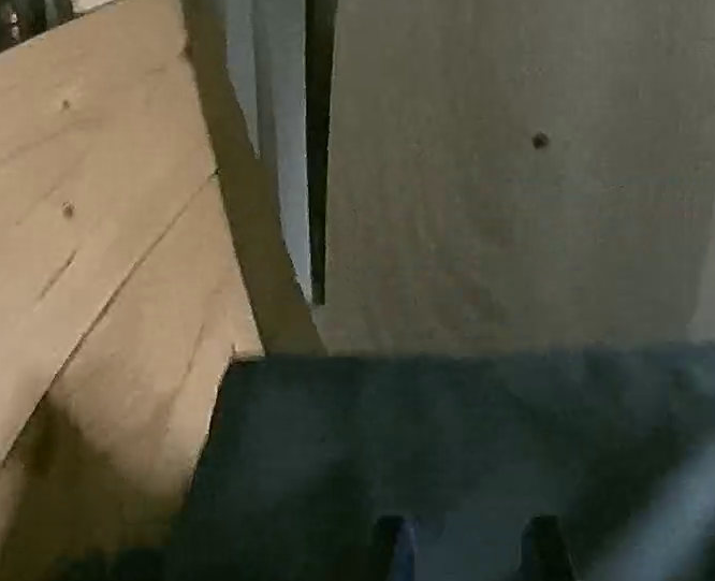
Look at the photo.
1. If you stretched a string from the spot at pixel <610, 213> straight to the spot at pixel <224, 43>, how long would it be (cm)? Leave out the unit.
19.6
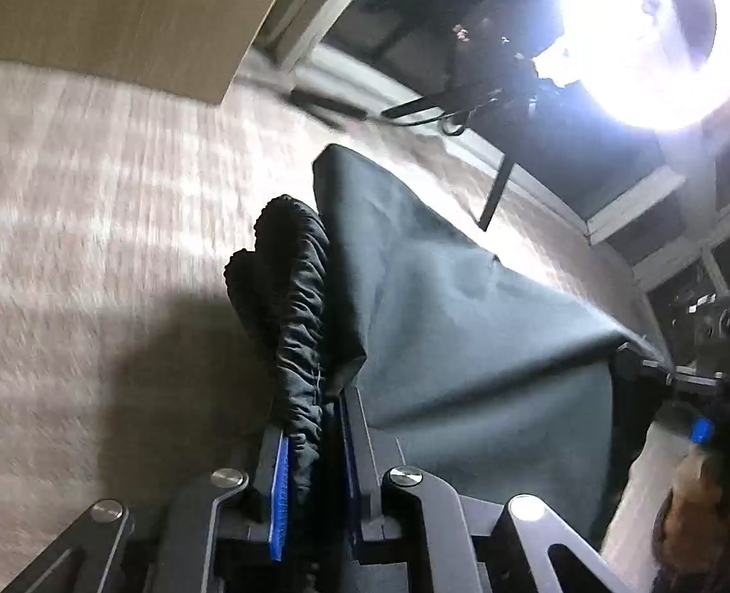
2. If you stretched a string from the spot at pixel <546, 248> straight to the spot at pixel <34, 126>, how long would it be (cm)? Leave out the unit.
62.6
